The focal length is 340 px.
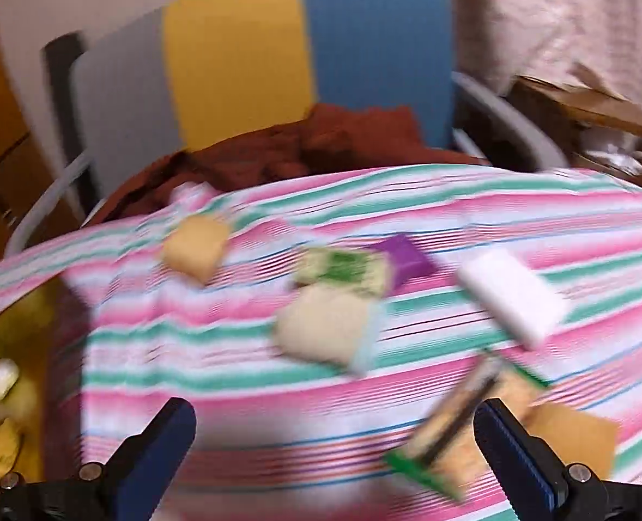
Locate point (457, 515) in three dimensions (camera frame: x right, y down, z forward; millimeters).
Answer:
(82, 152, 146)

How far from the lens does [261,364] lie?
24.5cm

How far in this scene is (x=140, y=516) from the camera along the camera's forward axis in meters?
0.056

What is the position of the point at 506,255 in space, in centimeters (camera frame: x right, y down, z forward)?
(16.5, -0.9, 26.9)

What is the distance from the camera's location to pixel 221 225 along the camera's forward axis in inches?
12.66

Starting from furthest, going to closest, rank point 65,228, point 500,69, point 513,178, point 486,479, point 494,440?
1. point 65,228
2. point 500,69
3. point 513,178
4. point 486,479
5. point 494,440

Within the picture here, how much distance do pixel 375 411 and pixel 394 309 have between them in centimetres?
8.9

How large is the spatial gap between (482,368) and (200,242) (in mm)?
259

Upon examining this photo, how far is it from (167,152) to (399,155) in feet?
2.472

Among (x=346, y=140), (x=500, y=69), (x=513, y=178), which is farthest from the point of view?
(x=500, y=69)

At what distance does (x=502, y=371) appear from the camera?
0.635 ft

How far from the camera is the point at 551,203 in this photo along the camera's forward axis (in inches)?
13.33

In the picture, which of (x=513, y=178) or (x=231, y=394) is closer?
(x=231, y=394)

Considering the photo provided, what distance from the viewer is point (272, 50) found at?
0.735 metres

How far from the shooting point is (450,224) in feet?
1.081

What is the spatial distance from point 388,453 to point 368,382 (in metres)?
0.056

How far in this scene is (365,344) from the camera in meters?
0.217

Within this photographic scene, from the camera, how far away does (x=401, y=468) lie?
0.168m

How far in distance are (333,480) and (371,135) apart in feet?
1.288

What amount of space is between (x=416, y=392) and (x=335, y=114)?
24.07 inches

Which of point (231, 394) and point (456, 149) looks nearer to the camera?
point (231, 394)

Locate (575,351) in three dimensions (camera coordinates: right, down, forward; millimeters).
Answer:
(209, 68, 210)

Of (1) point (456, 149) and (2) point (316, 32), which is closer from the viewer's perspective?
(2) point (316, 32)
